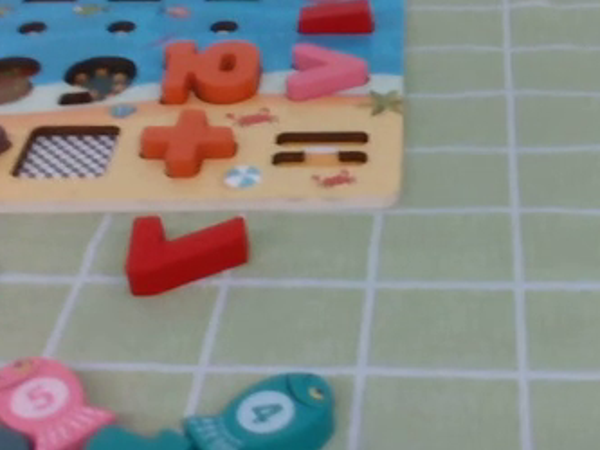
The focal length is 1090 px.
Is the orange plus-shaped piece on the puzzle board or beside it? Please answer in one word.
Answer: On
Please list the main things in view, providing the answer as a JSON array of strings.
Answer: ["puzzle board", "orange plus-shaped piece", "orange number 10 piece", "pink angled piece", "red pieces", "pink fish-shaped piece", "teal fish-shaped piece", "checked tablecloth"]
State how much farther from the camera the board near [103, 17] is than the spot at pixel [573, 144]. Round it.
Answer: 11 centimeters.
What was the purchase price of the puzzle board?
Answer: It cannot be determined from the photo.
